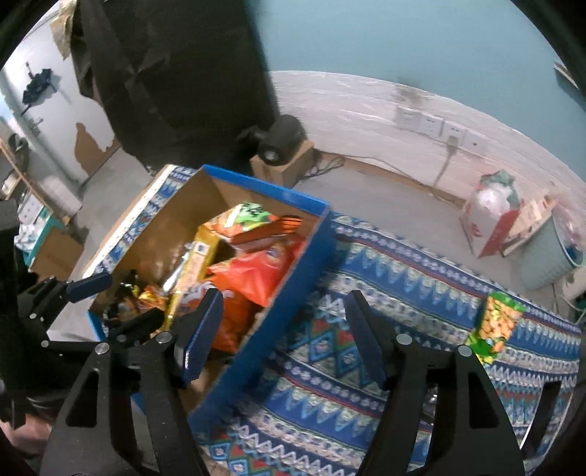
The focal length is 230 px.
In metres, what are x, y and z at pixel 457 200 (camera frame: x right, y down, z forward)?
(0.700, -0.148, 0.699)

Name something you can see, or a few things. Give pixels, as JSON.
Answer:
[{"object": "blue patterned cloth", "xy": [366, 366]}, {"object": "bin", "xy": [541, 256]}, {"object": "green snack pack", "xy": [494, 329]}]

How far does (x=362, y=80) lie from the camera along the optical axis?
0.59 metres

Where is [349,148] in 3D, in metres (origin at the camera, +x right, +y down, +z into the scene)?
(0.276, -0.370, 0.866)

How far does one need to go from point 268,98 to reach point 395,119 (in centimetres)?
50.1

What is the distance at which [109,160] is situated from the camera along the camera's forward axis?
1.71m

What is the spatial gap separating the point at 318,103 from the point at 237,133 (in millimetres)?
334

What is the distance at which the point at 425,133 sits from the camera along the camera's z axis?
0.60m

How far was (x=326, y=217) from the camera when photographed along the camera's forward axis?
231 millimetres

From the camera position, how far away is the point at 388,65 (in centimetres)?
48.9

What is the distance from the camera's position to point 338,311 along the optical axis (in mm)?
264

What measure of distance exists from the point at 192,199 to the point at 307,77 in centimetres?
67.2

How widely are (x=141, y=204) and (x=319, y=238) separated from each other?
0.48 meters

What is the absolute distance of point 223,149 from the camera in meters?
0.76

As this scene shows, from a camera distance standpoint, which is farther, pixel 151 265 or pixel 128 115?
pixel 128 115

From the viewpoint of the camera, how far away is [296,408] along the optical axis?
0.21 meters

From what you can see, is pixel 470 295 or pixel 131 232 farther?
pixel 131 232

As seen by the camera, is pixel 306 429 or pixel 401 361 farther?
pixel 306 429
